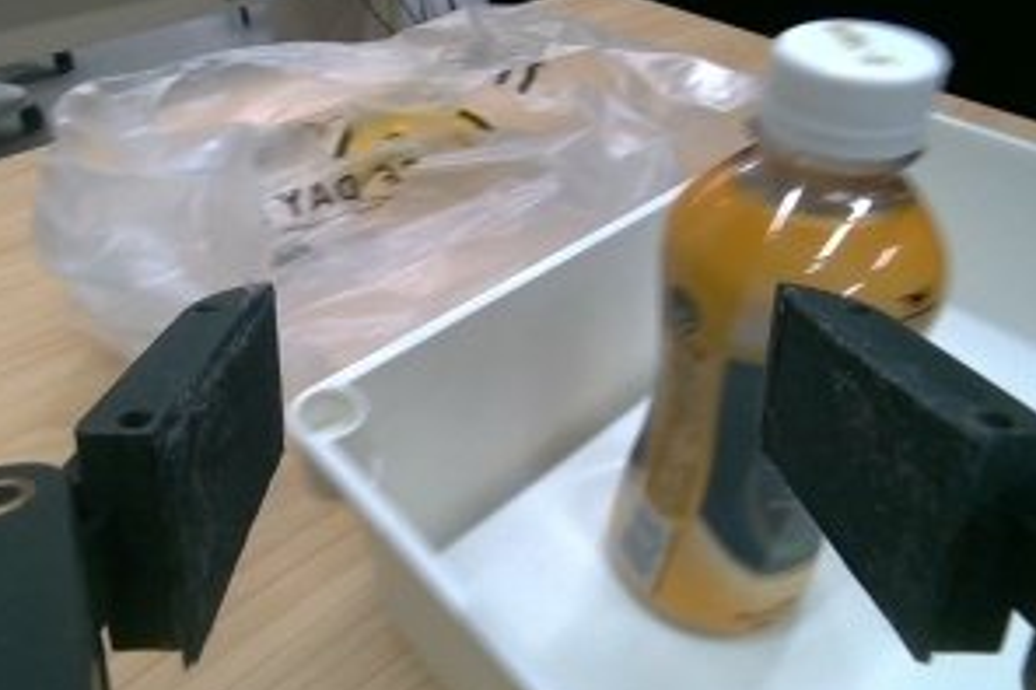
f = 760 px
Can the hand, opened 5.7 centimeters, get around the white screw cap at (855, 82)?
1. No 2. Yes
2.

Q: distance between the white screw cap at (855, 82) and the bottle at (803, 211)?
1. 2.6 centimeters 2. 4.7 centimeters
1.

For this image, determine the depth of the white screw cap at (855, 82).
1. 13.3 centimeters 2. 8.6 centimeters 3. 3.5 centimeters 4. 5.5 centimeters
1.

